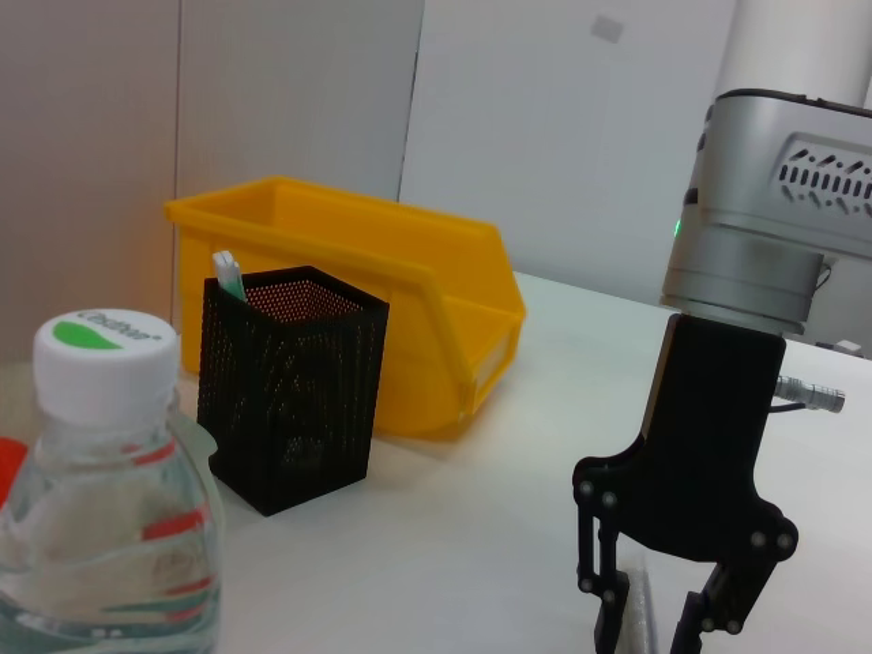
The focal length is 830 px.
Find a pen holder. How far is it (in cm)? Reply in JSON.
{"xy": [289, 354], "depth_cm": 40.5}
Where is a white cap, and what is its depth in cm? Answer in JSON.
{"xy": [104, 361], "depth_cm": 18.9}
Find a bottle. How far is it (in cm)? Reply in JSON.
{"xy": [111, 534], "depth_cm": 21.0}
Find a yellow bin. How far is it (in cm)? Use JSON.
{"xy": [431, 357], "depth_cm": 50.0}
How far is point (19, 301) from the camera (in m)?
0.489
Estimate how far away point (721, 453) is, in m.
0.292
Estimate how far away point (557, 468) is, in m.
0.529
